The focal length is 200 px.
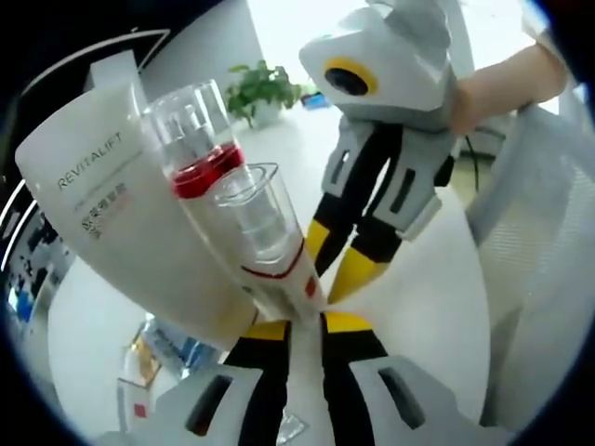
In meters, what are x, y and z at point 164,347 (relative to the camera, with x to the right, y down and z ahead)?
(-0.141, 0.128, 0.133)

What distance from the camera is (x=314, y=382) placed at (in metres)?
0.104

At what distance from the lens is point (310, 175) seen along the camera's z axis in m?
0.331

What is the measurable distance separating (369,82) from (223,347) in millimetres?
163

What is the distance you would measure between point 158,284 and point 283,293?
60 millimetres

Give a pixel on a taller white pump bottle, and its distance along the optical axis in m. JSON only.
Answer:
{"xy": [191, 139], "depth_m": 0.073}

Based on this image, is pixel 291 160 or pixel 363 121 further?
pixel 291 160

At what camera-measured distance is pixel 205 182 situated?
78 mm

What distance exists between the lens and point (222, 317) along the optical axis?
93 mm

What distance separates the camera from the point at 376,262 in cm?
10.3

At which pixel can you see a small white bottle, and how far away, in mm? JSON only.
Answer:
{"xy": [257, 219], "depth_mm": 70}

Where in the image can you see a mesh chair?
(548,231)

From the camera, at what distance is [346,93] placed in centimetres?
8.7

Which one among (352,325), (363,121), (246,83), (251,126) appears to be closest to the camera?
(352,325)

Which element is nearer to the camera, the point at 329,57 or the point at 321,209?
the point at 329,57

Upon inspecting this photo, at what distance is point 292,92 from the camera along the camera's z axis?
2.574ft

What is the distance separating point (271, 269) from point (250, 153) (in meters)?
0.511

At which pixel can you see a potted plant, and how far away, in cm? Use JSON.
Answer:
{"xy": [260, 89], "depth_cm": 68.7}

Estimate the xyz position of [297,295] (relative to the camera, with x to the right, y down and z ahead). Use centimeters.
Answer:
(-0.2, 3.9, 10.1)

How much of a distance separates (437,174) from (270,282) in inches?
4.00

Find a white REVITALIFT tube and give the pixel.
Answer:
(102, 213)

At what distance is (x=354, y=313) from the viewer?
140mm
